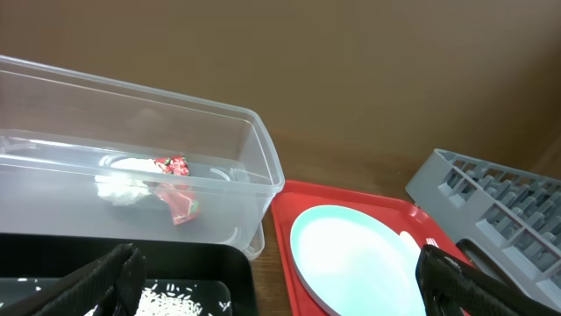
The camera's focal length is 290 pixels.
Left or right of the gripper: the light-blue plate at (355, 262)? Right.
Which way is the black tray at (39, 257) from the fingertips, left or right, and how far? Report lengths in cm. Left: 19 centimeters.
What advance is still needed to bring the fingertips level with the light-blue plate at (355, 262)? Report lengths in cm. Roughly 19 centimeters.
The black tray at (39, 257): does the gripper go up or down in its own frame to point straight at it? Down.
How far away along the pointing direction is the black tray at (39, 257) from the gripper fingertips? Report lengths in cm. Roughly 9 centimeters.
